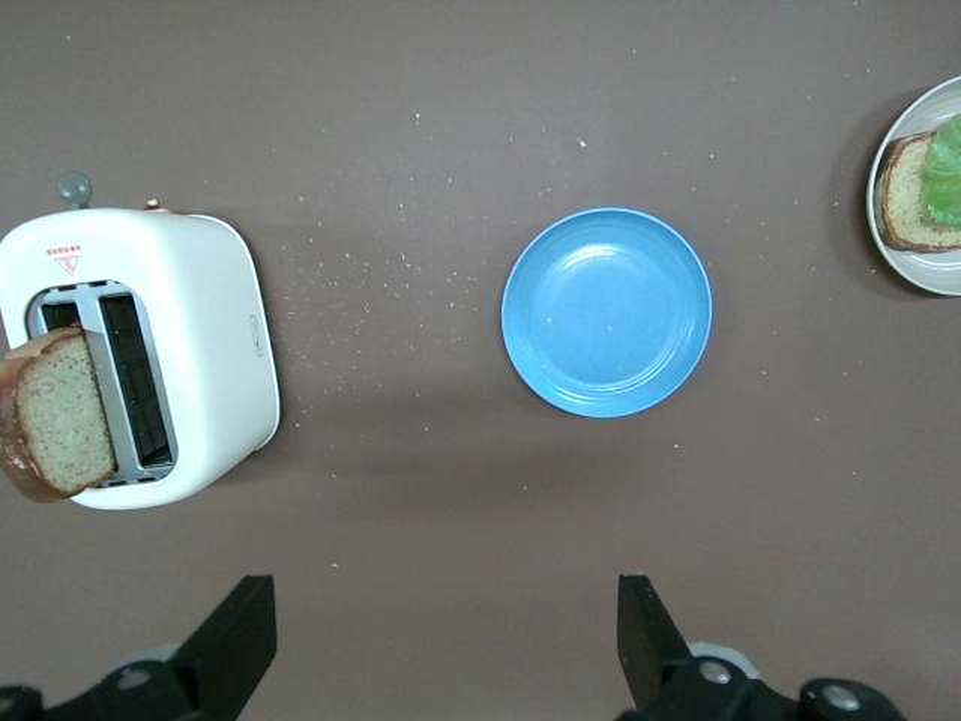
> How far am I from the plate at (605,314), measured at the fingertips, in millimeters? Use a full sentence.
The gap between the jaw tips and the plate at (605,314) is about 435 mm.
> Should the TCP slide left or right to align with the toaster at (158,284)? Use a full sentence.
For alignment with the toaster at (158,284), the direction of travel is left.
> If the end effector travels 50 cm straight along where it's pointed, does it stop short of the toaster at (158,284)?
nope
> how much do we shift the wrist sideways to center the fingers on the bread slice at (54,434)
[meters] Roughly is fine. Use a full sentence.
With respect to the gripper tips, the lateral displacement of the bread slice at (54,434) is 0.27 m left.
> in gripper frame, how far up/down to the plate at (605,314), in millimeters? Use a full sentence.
The up/down move of the end effector in its own frame that lines it up with the plate at (605,314) is 77 mm up.
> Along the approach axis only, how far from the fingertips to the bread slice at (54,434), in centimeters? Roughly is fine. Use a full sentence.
The along-axis distance from the fingertips to the bread slice at (54,434) works out to 21 cm.
